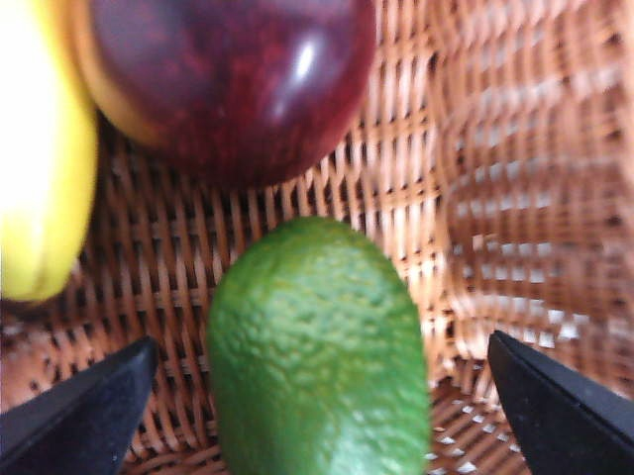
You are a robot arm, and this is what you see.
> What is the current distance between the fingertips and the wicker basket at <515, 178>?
approx 7.0 centimeters
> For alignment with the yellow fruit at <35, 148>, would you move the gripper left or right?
Left, judging by the image.
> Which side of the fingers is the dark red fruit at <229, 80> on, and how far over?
From here, 1.9 centimeters to the left.
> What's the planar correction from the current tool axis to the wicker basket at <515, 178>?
Move 5.3 centimeters to the right and 4.2 centimeters up.
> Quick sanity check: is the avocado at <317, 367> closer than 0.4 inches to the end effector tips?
No.
